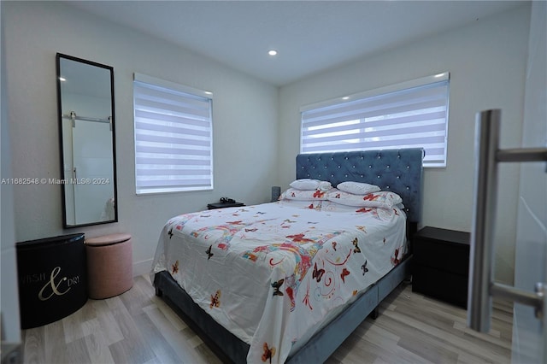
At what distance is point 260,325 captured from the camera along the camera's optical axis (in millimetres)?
1127

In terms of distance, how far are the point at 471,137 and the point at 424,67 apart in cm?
93

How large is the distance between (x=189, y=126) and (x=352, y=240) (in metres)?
2.49

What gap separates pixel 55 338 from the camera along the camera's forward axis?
1620mm

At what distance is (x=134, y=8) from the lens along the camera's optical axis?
2182 mm

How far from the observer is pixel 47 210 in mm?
2070

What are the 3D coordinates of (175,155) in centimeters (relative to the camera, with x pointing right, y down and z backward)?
(-125, -33, -297)

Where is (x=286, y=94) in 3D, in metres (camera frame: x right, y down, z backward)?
(0.23, -1.52, -4.03)

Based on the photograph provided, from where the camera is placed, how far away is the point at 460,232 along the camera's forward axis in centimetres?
235

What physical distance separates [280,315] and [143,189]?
2294 millimetres

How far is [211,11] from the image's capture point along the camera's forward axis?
2201 mm

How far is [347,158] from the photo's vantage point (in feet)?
10.3

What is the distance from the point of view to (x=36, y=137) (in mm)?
2006

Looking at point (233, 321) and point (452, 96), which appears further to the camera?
point (452, 96)

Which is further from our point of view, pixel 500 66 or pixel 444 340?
pixel 500 66

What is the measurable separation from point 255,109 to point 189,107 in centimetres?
110

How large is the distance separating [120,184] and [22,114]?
920mm

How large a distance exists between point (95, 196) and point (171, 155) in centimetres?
92

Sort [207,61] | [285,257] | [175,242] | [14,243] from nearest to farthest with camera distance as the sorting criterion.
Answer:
[14,243]
[285,257]
[175,242]
[207,61]

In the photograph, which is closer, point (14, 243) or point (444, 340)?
point (14, 243)

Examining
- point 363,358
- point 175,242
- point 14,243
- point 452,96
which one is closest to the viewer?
point 14,243

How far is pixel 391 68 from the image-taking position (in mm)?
2869

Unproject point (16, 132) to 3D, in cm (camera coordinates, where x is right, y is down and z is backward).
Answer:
(-212, -41, -192)
